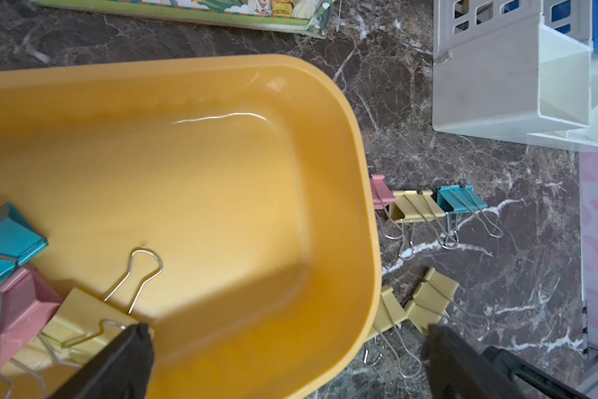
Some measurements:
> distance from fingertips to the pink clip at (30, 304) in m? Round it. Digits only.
0.13
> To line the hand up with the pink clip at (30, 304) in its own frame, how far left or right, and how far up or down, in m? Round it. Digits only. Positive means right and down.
-0.12, 0.03
